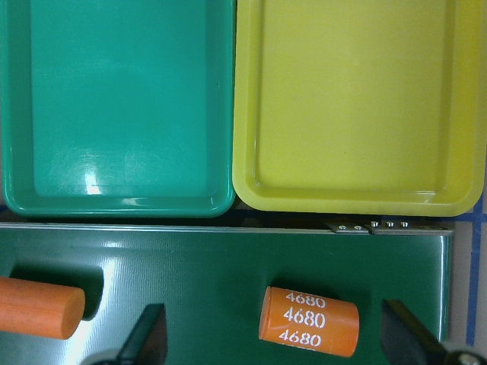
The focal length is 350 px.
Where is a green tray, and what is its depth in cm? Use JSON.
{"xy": [117, 87], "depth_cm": 39.6}
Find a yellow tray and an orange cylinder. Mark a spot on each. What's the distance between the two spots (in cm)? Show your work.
Yellow tray: pixel (361, 95), depth ≈ 39.2 cm
Orange cylinder: pixel (297, 318), depth ≈ 31.0 cm
Difference in the image plane ≈ 23.2 cm
Depth difference = 39.2 - 31.0 = 8.2 cm
Distance = √(difference in the image plane² + depth difference²) = √(23.2² + 8.2²) = 24.6 cm
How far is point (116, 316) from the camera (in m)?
0.344
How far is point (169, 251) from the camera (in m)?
0.339
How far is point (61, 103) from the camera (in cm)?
39.8
